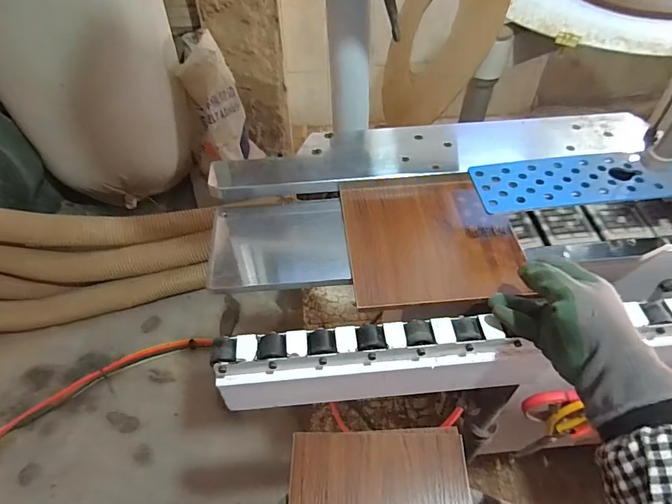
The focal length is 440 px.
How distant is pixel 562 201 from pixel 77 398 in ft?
4.763

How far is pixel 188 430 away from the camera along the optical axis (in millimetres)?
1279

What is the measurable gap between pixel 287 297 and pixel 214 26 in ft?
3.541

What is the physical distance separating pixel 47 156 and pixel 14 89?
23.6 centimetres

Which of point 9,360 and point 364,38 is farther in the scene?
point 9,360

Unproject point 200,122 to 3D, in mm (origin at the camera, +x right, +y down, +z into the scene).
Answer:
(-558, -519, 1879)

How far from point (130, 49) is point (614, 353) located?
1.680 metres

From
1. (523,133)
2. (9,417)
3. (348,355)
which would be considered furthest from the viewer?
(9,417)

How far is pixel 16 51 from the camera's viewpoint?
142.5cm

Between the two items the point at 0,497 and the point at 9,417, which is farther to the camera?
the point at 9,417

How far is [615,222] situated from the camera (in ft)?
1.772

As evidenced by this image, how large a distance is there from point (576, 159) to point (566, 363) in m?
0.274

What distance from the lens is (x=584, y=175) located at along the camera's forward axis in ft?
1.655

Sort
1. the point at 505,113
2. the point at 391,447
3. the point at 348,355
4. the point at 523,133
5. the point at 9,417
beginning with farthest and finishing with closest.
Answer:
the point at 505,113 → the point at 9,417 → the point at 523,133 → the point at 391,447 → the point at 348,355

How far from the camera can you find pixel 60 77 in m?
1.503

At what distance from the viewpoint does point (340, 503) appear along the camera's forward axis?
444mm

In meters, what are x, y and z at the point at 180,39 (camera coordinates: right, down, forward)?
(-0.623, -0.833, 1.863)

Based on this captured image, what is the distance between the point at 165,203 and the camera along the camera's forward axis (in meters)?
1.863

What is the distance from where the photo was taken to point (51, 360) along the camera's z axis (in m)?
1.554

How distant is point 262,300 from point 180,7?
4.240 feet

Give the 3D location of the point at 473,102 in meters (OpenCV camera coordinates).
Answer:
(0.315, -0.334, 1.054)

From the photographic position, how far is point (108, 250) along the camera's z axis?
161.7cm

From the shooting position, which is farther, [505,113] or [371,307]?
[505,113]
